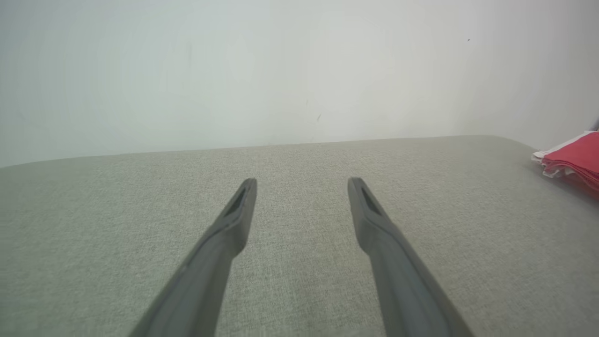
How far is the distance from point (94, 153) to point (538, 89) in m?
1.253

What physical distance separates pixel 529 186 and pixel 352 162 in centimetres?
24.3

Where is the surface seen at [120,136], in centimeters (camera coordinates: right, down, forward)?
(-38.9, -8.7, 48.0)

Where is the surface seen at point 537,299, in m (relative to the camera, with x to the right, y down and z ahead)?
(0.189, 0.098, 0.172)

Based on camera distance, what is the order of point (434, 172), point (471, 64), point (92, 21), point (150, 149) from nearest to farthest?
point (434, 172) → point (92, 21) → point (150, 149) → point (471, 64)

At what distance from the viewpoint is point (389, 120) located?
626 mm

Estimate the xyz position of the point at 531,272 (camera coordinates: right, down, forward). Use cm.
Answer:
(20.3, 8.4, 19.1)

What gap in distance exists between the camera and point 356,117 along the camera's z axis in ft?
1.965

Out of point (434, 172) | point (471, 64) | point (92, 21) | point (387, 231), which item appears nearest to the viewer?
point (387, 231)

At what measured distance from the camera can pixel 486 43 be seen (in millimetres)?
576

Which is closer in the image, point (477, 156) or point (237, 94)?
point (477, 156)

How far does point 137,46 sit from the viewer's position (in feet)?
1.347

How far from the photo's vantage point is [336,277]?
0.584 feet

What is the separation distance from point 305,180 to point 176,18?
1.287 feet

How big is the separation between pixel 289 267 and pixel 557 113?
114.3 cm

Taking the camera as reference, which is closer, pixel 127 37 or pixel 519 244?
pixel 519 244

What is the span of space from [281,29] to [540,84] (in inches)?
32.64

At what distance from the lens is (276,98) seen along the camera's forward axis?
52.4 centimetres

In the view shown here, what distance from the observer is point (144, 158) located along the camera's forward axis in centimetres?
33.2

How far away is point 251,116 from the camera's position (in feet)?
1.742

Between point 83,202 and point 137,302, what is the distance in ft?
0.518

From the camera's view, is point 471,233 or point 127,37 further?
point 127,37

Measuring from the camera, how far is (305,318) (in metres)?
0.152
